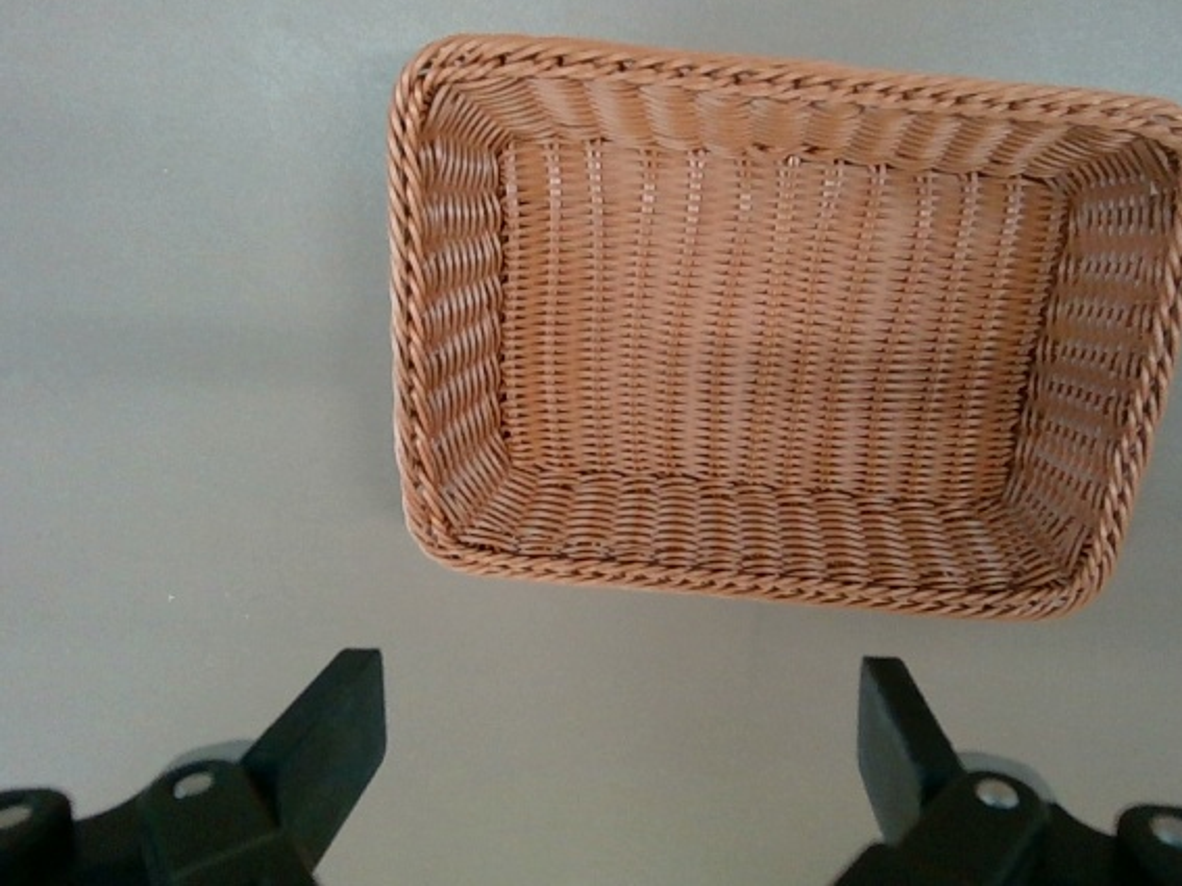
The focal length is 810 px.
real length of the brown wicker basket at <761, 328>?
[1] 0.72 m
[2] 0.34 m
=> 2
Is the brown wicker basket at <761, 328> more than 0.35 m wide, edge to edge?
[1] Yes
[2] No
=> 2
